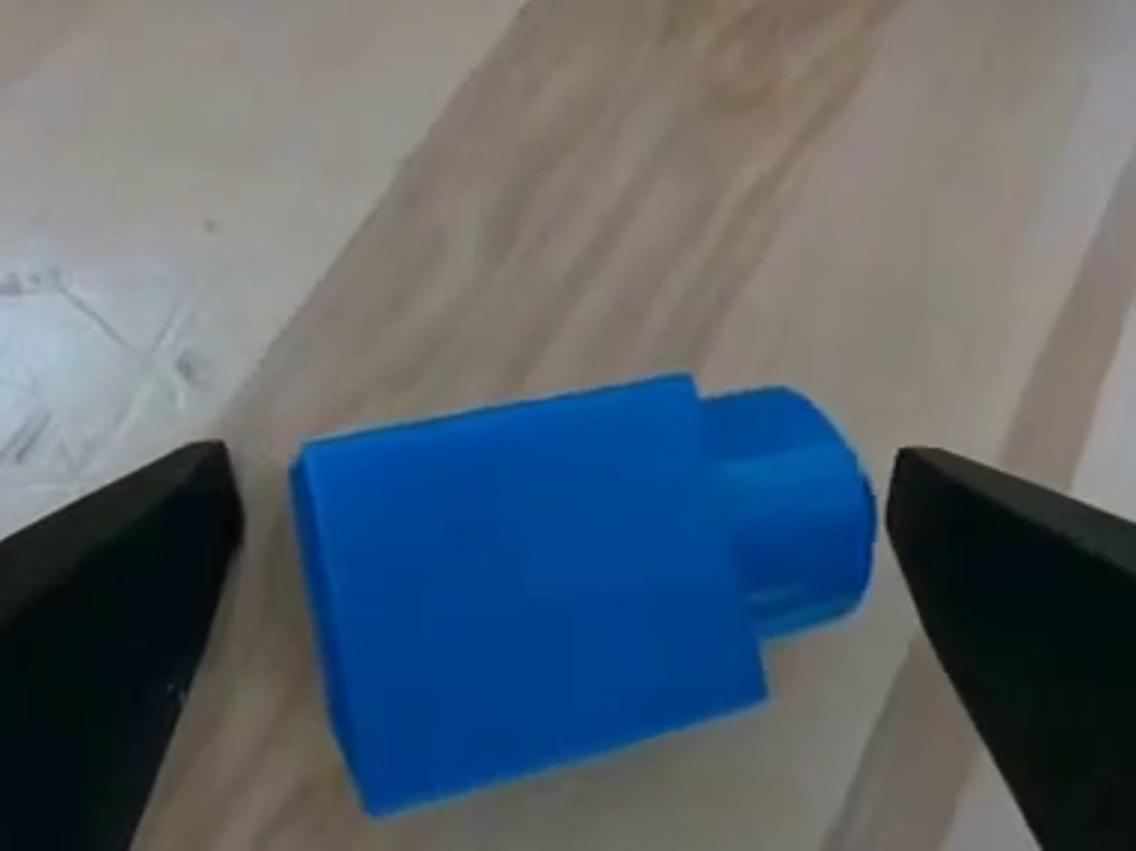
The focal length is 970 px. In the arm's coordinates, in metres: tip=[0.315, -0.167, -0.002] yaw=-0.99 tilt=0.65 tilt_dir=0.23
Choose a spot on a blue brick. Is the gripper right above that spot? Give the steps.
Blue brick: at (553, 567)
Going straight down, the gripper lands at: (572, 494)
Offset right in the picture ≈ -0.009 m
Offset up in the picture ≈ -0.008 m
Picture right, in the arm's axes = (cos(yaw), sin(yaw)) = (cos(-0.99), sin(-0.99)) = (0.549, -0.836)
Picture up, in the arm's axes = (-sin(yaw), cos(yaw)) = (0.836, 0.549)
Move = offset right × picture right + offset up × picture up = -0.009 × (0.549, -0.836) + (-0.008) × (0.836, 0.549) = (-0.012, 0.003) m
New position = tip + move = (0.315, -0.167) + (-0.012, 0.003) = (0.303, -0.164) m
Length of the move = √((-0.012)² + 0.003²) = 0.012 m
Lined up (within 0.02 m)? 0.012 < 0.02, so yes
